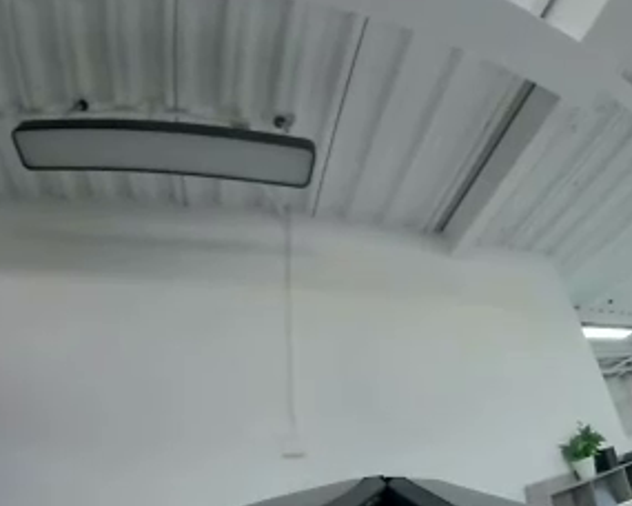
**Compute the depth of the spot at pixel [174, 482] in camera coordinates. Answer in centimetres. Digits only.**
98.4

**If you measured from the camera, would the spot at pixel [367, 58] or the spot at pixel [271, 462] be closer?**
spot at pixel [271, 462]

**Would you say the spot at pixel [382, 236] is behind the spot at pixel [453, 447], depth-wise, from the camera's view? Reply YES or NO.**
YES

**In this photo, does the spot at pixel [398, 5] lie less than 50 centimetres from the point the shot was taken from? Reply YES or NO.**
NO

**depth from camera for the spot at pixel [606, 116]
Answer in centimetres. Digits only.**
136.8

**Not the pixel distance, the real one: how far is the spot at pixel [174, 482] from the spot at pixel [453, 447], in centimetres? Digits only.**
112.0

